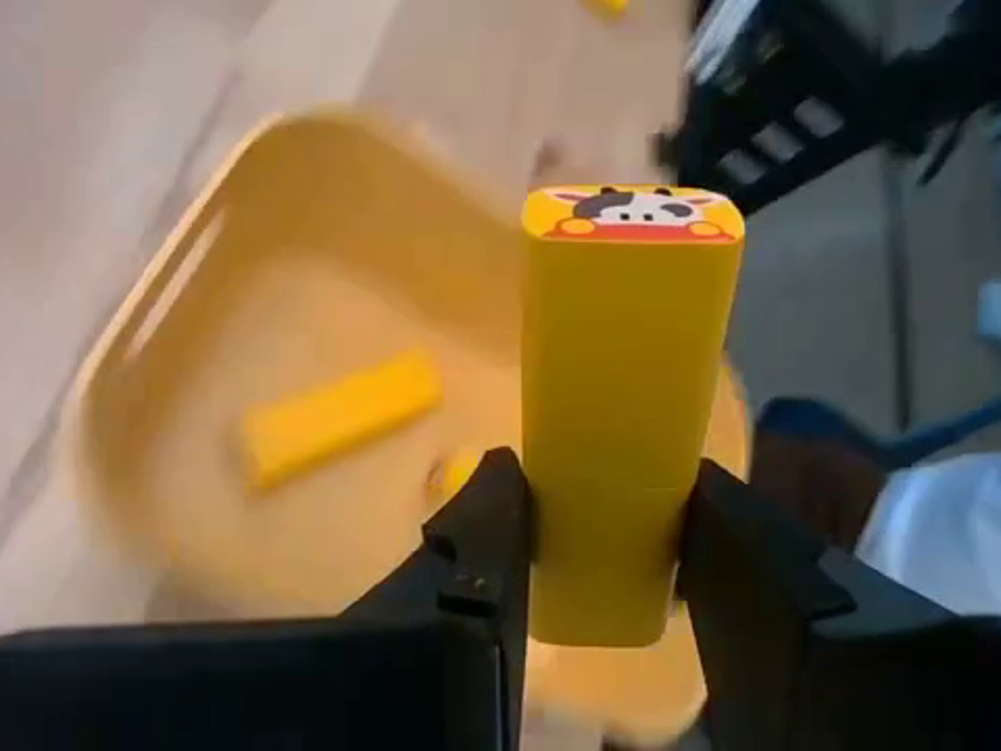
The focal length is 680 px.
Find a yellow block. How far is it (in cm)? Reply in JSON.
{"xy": [635, 243], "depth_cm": 7.3}
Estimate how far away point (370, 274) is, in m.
0.262
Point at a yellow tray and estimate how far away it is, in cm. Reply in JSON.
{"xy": [338, 259], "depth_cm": 25.8}
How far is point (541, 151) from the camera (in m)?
0.361
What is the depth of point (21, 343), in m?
0.207
